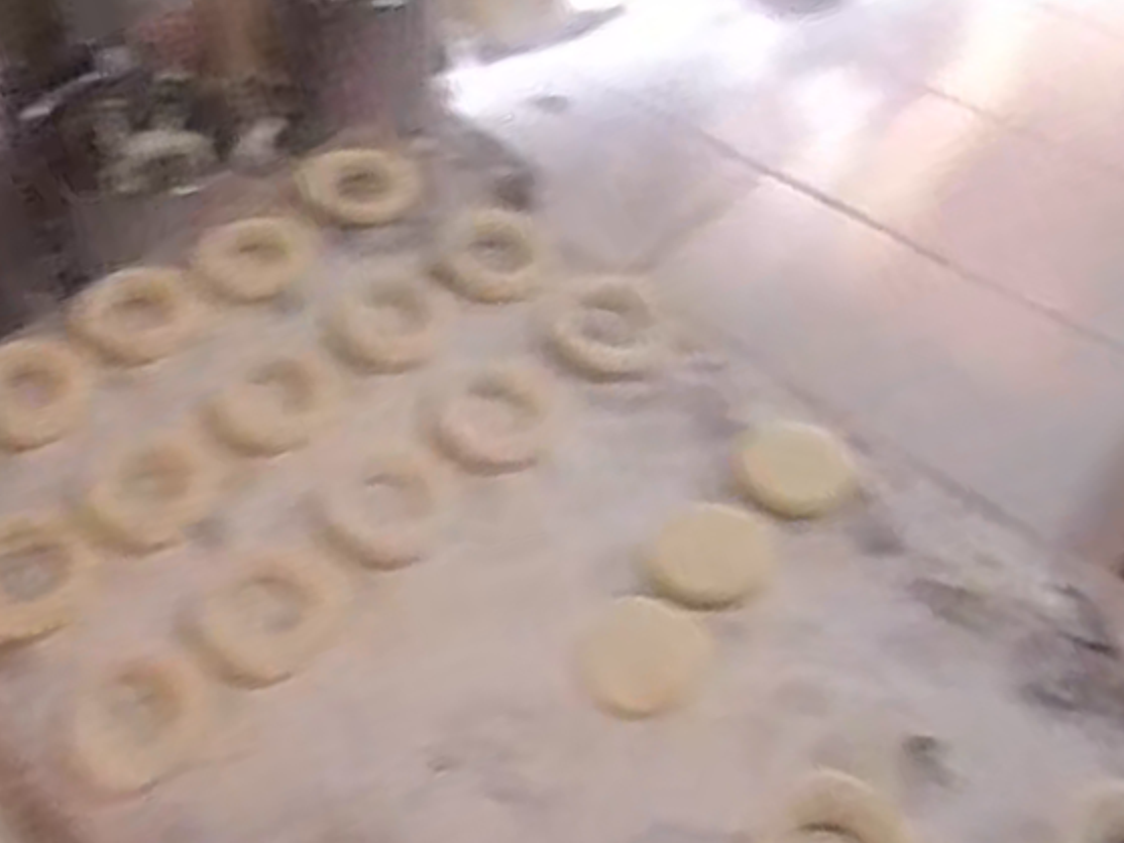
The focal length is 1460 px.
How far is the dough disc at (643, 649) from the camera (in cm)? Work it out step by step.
Edge pixels: (575, 651), (713, 651)
Physical span ≈ 6.1 cm
Span in pixels = 713 - 575 = 138 px
Depth = focal length × physical span / span in pixels = 1460 × 6.1 / 138 = 64.5 cm
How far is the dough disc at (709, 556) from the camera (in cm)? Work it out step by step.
Edge pixels: (643, 556), (775, 556)
Physical span ≈ 6.1 cm
Span in pixels = 775 - 643 = 132 px
Depth = focal length × physical span / span in pixels = 1460 × 6.1 / 132 = 67.5 cm
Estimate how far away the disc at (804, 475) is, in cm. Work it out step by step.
Edge pixels: (733, 468), (859, 469)
Physical span ≈ 6.1 cm
Span in pixels = √((859 - 733)² + (469 - 468)²) = 126 px
Depth = focal length × physical span / span in pixels = 1460 × 6.1 / 126 = 70.7 cm
